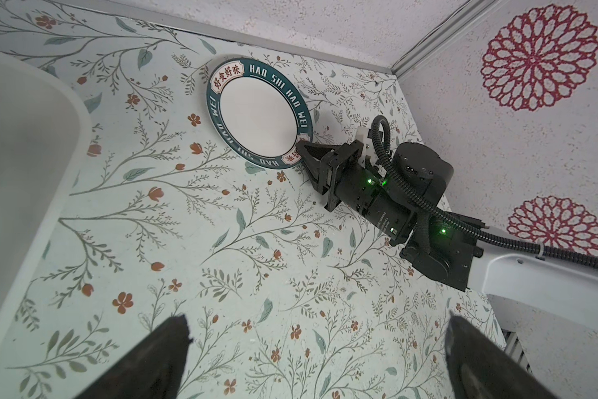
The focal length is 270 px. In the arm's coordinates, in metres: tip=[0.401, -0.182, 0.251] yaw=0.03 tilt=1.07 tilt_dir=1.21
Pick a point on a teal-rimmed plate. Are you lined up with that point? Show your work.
Teal-rimmed plate: at (258, 115)
Where the gripper would land, going straight down: (169, 329)
Gap right in the picture ≈ 0.065 m
Gap up in the picture ≈ 0.276 m
Picture right, in the arm's axes = (cos(yaw), sin(yaw)) = (cos(0.03), sin(0.03)) = (1.000, 0.030)
Picture up, in the arm's axes = (-sin(yaw), cos(yaw)) = (-0.030, 1.000)
Move = gap right × picture right + gap up × picture up = 0.065 × (1.000, 0.030) + 0.276 × (-0.030, 1.000) = (0.057, 0.278) m
New position = tip + move = (0.401, -0.182) + (0.057, 0.278) = (0.458, 0.096) m
Length of the move = √(0.057² + 0.278²) = 0.284 m
Lined up (within 0.02 m)? 0.284 ≥ 0.02, so no
